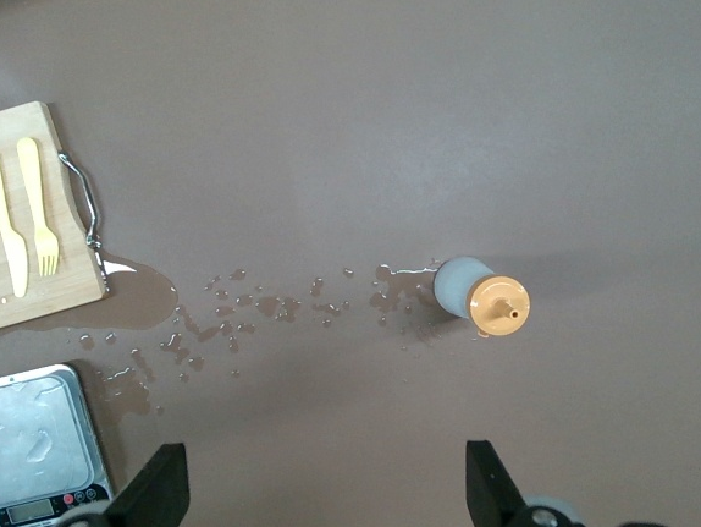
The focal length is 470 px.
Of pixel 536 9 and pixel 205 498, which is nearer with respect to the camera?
pixel 536 9

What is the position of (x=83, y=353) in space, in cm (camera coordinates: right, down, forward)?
(-33.4, 11.3, 59.1)

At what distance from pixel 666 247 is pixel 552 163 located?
6.86 inches

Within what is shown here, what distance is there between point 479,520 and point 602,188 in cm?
53.0

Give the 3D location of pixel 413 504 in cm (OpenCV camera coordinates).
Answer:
(8.0, 30.9, 59.3)

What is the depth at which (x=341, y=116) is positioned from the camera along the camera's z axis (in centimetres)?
56.4

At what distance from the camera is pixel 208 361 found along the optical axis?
1.929 ft

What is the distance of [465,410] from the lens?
58.3cm

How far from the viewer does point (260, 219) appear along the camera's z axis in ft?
1.884

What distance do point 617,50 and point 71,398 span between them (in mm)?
763

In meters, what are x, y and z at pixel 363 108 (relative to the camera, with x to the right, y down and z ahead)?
(0.015, -0.183, 0.562)

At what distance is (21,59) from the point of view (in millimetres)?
569

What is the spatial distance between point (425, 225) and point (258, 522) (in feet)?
1.429

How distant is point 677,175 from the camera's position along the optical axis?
21.94 inches

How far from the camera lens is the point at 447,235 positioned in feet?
1.869

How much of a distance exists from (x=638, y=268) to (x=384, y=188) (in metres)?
0.325

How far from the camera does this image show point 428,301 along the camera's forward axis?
0.576m

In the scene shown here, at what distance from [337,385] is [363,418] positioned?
53 mm

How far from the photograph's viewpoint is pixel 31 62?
569 mm

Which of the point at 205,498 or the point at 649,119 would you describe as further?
the point at 205,498
